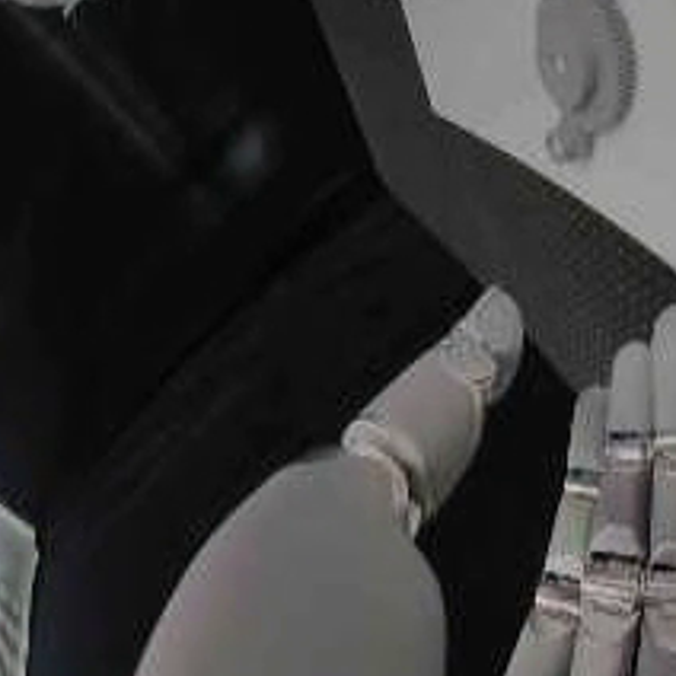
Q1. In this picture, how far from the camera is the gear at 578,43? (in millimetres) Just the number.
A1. 139

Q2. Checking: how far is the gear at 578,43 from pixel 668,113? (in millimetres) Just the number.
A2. 39

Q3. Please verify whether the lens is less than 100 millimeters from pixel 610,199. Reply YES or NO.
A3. NO.

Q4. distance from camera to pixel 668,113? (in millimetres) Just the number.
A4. 124

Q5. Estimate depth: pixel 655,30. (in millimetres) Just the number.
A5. 115

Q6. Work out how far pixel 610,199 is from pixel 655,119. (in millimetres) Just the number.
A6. 56

